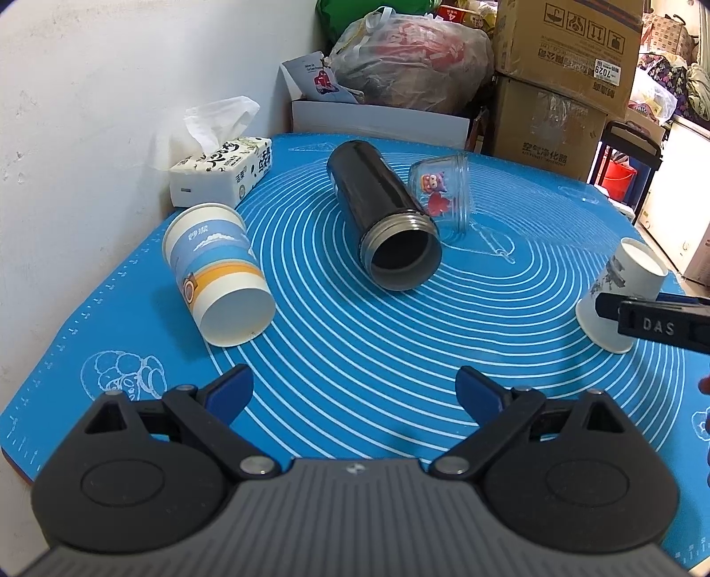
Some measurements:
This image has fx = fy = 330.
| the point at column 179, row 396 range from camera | 8.5 centimetres |
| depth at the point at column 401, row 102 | 56.8 centimetres |
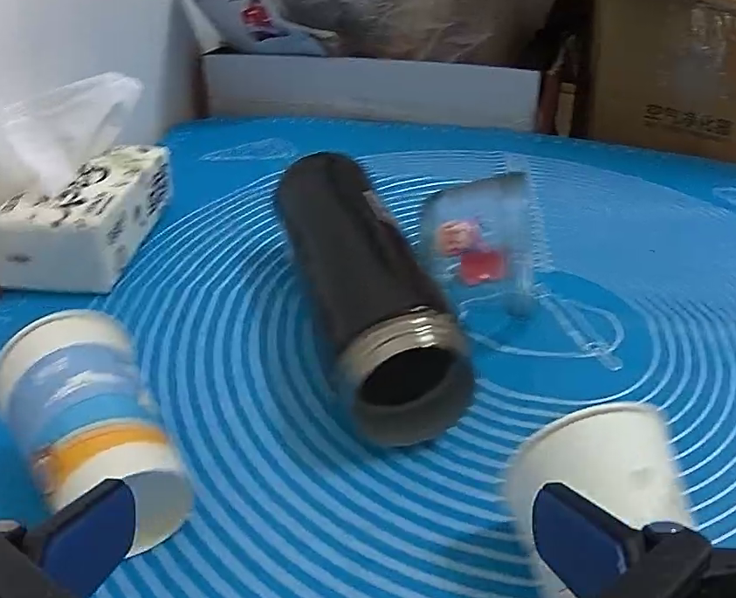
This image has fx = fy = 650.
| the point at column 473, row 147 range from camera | 59.9 centimetres |
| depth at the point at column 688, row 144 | 66.6 centimetres |
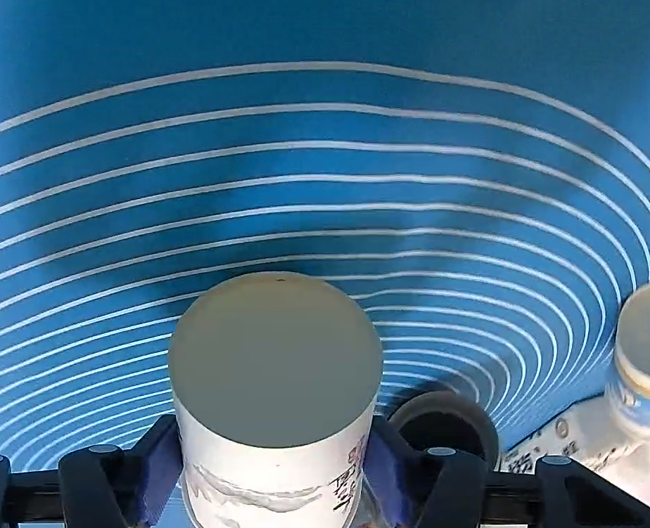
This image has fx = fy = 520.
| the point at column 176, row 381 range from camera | 9.8 centimetres |
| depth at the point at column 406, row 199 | 13.1 centimetres |
